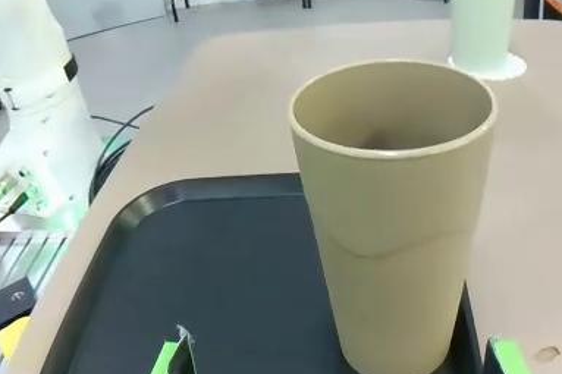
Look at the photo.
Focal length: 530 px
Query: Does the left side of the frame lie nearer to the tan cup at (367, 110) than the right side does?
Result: no
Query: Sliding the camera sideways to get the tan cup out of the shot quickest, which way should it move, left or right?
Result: left
